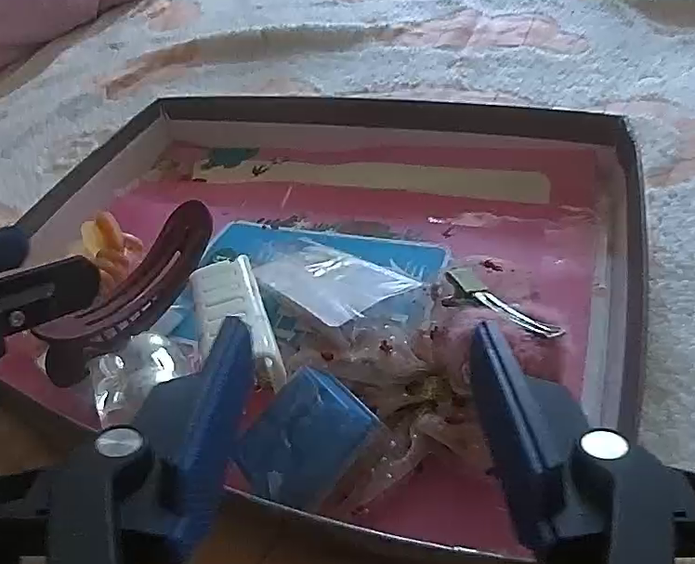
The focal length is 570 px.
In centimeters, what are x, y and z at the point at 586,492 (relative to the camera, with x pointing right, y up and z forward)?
(3.4, -3.1, 7.3)

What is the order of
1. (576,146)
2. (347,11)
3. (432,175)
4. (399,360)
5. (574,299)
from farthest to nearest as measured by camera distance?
1. (347,11)
2. (432,175)
3. (576,146)
4. (574,299)
5. (399,360)

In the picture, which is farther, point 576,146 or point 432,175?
point 432,175

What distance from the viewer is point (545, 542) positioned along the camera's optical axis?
0.069 metres

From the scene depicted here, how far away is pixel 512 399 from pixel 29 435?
21.6cm

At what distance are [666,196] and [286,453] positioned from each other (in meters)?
0.230

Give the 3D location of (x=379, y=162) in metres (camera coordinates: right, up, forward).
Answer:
(0.018, 0.068, 0.322)

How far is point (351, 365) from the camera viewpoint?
197 millimetres

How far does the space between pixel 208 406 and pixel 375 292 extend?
0.127 meters

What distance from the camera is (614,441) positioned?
3.05 inches

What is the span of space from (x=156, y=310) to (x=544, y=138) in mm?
211

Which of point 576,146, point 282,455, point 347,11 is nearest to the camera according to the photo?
point 282,455

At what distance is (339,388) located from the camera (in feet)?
0.576

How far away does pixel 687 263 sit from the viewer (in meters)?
0.230

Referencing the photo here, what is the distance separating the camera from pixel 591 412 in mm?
190

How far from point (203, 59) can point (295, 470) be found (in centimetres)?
45.3

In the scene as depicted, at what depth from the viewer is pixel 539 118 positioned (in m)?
0.278

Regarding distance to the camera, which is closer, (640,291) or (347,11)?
(640,291)

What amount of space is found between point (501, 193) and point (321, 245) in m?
0.097

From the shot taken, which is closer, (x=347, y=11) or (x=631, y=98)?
(x=631, y=98)

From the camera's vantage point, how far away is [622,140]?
254 mm

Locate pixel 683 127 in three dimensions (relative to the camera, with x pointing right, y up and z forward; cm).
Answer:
(21.2, 9.0, 30.4)

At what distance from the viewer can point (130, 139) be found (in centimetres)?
34.7
